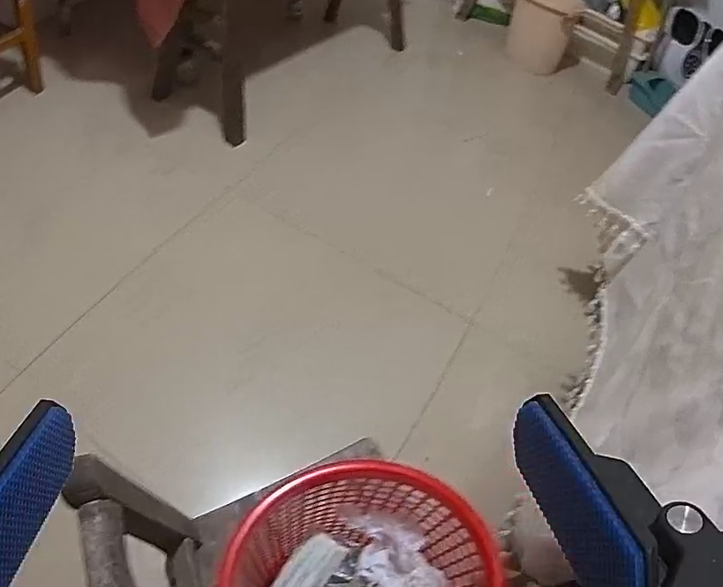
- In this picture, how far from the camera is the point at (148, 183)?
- 112.1 centimetres
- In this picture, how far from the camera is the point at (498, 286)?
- 112.1 centimetres
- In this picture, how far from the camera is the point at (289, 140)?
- 128.8 centimetres
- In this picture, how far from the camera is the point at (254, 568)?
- 39.0 centimetres
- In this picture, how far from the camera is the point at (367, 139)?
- 134.6 centimetres
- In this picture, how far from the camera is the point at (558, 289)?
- 114.9 centimetres
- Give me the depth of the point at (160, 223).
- 105.8 centimetres
